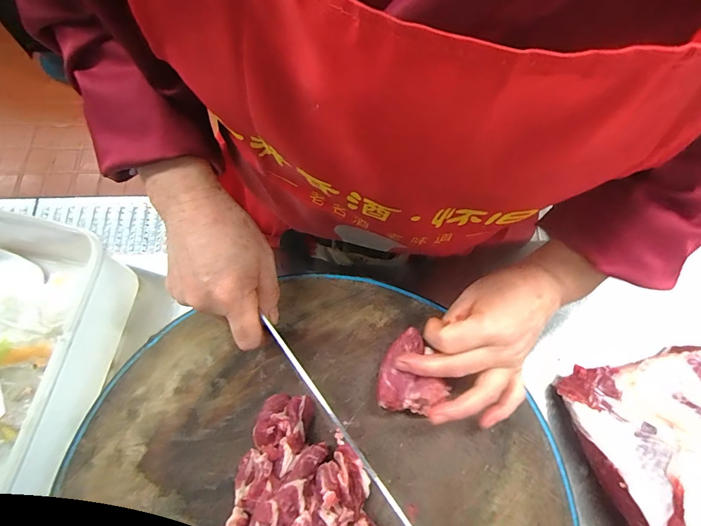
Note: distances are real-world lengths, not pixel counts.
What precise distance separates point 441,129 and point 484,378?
0.199m

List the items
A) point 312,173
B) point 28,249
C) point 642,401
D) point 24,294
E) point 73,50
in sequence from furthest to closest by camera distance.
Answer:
point 28,249
point 24,294
point 642,401
point 73,50
point 312,173

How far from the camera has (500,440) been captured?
0.320 meters

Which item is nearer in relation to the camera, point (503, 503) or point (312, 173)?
point (312, 173)

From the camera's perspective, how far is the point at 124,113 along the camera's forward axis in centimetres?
25.9

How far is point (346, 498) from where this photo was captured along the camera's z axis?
290mm

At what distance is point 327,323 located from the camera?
0.357 m

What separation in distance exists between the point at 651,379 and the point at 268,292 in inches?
13.36

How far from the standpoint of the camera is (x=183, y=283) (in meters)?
0.277

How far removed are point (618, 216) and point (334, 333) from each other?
238 mm

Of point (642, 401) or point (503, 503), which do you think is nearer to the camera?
point (503, 503)

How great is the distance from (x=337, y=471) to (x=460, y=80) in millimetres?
281

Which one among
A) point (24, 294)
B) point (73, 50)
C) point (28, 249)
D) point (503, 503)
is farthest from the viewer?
point (28, 249)

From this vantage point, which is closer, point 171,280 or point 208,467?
point 171,280

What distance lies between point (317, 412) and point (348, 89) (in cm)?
26.4

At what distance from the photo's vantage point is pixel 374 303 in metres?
0.360

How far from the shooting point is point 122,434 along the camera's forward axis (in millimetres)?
329

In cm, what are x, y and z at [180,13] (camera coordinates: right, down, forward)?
(-7.5, -10.9, 17.4)

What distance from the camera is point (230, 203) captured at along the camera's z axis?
0.282 metres

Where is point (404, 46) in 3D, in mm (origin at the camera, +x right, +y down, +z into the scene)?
(18, -71, 130)

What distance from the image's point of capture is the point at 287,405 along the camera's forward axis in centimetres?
32.5

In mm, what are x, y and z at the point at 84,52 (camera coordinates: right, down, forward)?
(-174, -138, 260)

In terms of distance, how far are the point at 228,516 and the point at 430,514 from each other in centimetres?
15.8
